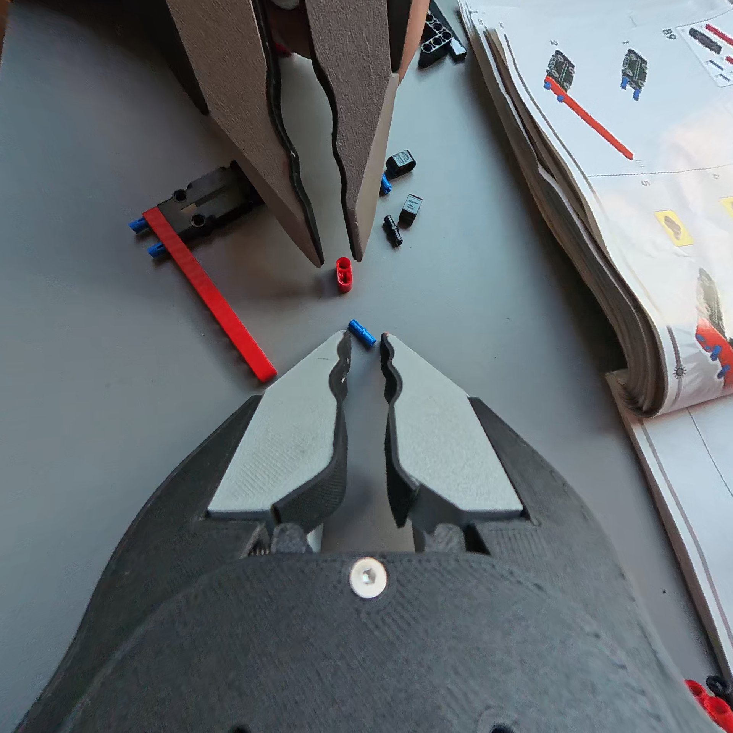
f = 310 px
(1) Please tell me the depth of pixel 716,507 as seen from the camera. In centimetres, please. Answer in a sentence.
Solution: The camera sees pixel 716,507 at a depth of 15 centimetres.
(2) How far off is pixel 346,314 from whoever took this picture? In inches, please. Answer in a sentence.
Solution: From the viewpoint of this photo, pixel 346,314 is 6 inches away.
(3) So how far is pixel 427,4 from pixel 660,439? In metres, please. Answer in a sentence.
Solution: From pixel 427,4 to pixel 660,439 it is 0.21 metres.
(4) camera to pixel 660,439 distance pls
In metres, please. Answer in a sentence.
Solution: Measured from the camera, pixel 660,439 is 0.15 metres away.
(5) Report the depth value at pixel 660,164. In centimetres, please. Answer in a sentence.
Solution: Along the camera's viewing axis, pixel 660,164 is 17 centimetres out.
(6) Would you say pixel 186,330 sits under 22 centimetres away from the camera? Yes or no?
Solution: Yes
